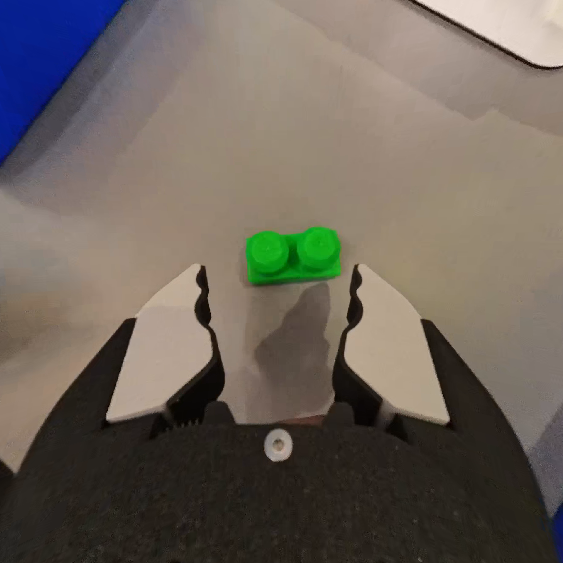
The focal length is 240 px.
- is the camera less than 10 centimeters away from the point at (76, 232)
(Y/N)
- N
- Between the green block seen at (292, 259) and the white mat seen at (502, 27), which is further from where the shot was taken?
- The white mat
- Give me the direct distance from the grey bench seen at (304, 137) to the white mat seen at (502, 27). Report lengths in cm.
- 18.3 centimeters
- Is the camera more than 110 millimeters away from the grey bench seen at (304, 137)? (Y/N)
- Y
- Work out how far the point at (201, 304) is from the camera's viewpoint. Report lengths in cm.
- 9.5 centimeters
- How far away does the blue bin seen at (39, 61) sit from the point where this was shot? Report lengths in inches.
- 7.3 inches
